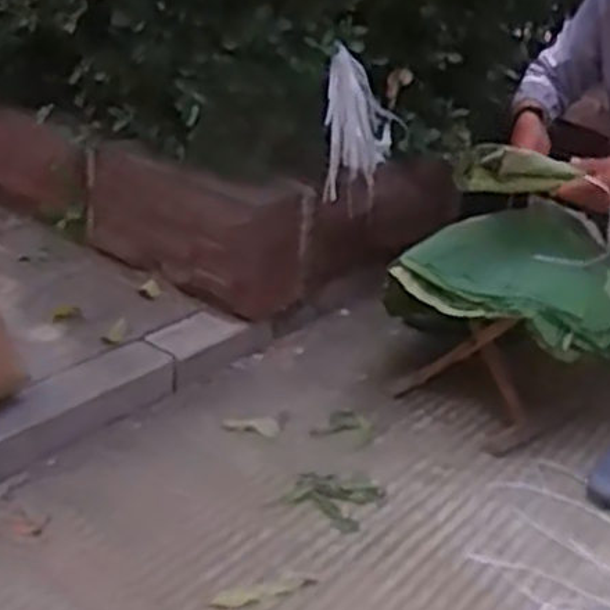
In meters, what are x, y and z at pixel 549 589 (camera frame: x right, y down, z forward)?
(0.372, 0.434, 1.523)

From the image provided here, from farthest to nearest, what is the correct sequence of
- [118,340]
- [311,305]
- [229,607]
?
[311,305], [118,340], [229,607]

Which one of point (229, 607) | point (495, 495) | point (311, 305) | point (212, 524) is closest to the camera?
point (229, 607)

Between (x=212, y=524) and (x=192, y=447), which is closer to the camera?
(x=212, y=524)

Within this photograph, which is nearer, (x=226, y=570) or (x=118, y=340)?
(x=226, y=570)

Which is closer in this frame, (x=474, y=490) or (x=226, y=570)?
(x=226, y=570)

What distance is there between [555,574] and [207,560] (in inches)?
21.55

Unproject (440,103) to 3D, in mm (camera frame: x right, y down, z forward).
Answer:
(337, -507, 2379)

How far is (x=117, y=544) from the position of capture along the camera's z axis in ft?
4.849

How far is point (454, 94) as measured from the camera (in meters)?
2.417

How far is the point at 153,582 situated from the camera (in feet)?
4.625

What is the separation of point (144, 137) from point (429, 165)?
72.1cm

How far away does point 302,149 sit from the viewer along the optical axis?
2094 mm

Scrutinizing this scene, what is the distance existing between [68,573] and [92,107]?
1263mm

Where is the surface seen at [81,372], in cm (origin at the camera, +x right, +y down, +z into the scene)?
(-43.9, 13.1, 184.3)

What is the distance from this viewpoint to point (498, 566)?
5.107 feet

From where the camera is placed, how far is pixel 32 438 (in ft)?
5.402

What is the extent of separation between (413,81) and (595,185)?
0.734m

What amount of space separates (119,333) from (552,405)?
2.886ft

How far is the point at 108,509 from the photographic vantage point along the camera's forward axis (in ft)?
5.084

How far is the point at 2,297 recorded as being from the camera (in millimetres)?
1958

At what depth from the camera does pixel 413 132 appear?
225.5 cm

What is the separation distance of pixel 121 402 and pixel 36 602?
1.766ft
